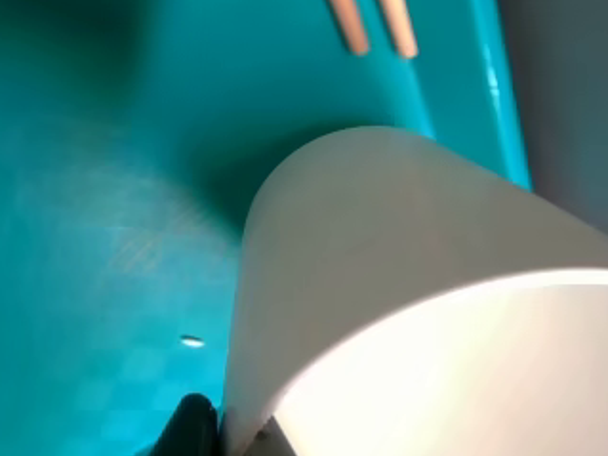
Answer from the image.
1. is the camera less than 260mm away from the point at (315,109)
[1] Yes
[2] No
[1] Yes
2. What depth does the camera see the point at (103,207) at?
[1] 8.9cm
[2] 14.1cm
[2] 14.1cm
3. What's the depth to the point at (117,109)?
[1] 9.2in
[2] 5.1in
[2] 5.1in
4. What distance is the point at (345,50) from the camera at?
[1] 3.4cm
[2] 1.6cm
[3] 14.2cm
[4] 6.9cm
[3] 14.2cm
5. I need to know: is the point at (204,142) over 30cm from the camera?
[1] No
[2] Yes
[1] No
